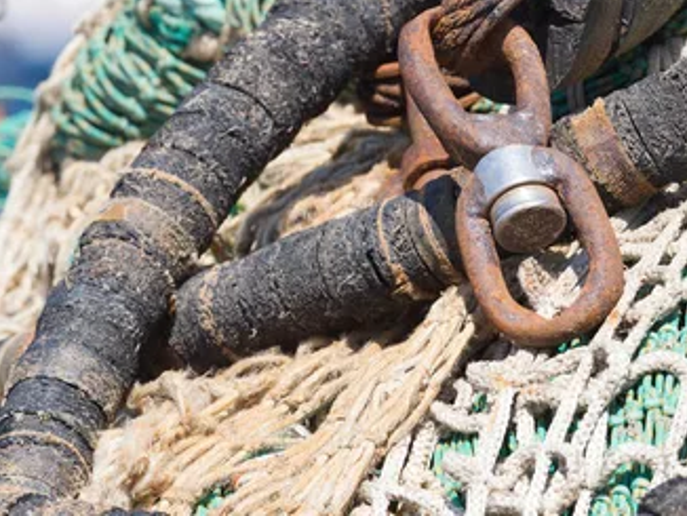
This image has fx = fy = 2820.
(1) Is the metal ring at pixel (x=589, y=236)'s width bigger than 0.03 m? (yes/no)
Solution: yes
